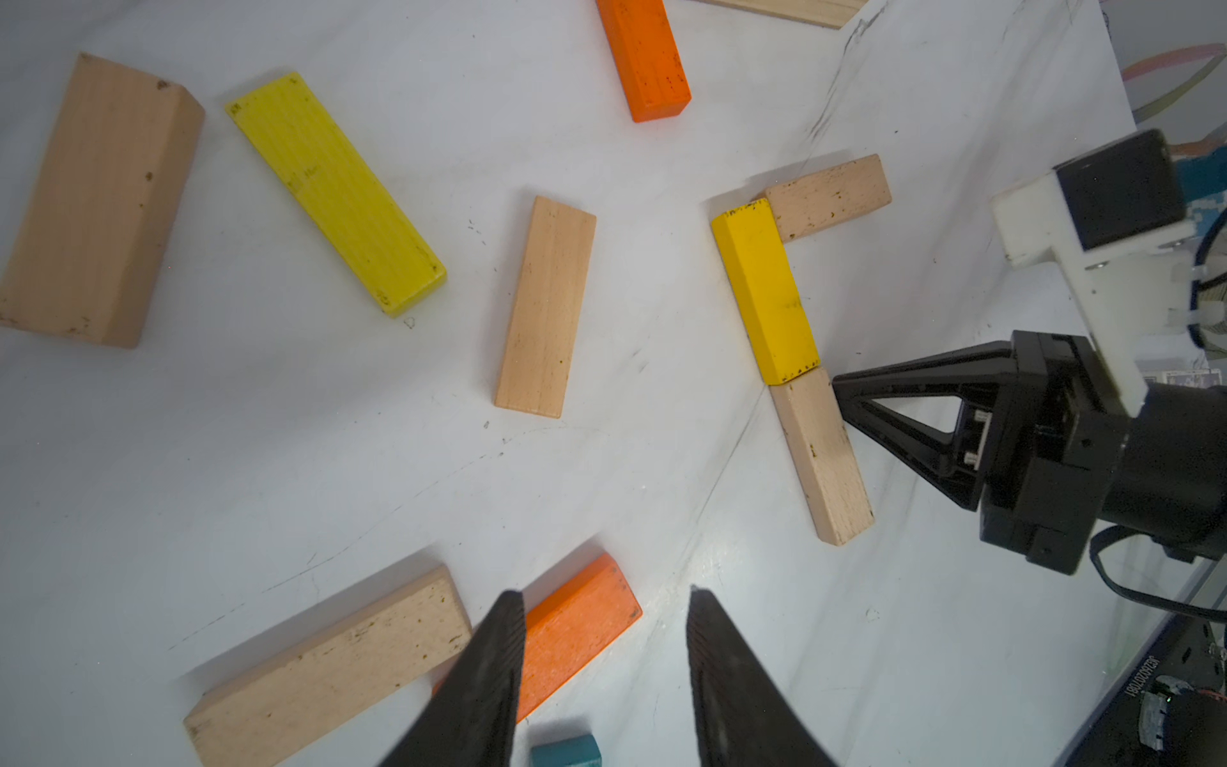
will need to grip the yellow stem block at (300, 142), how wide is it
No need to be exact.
Around 3 centimeters across.

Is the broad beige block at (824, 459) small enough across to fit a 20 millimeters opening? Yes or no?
No

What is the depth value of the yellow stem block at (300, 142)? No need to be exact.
Looks like 16 centimeters.

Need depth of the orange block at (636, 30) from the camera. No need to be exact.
About 21 centimeters.

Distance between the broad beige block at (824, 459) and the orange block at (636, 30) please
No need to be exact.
approx 23 centimeters

